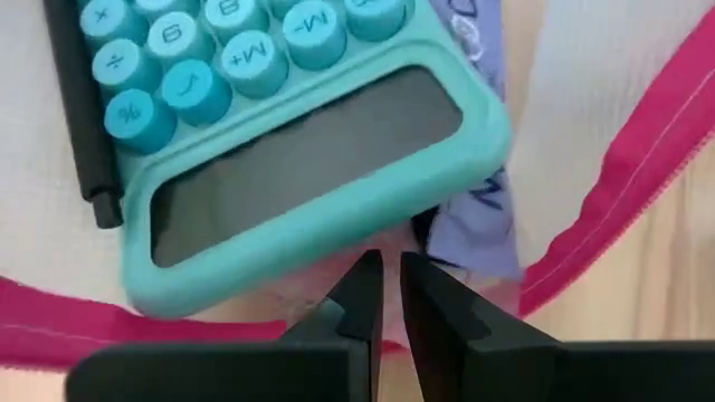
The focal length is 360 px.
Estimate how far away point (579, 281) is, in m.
0.15
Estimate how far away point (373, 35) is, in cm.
9.7
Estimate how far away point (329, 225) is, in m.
0.09
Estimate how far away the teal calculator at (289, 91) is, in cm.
9.5
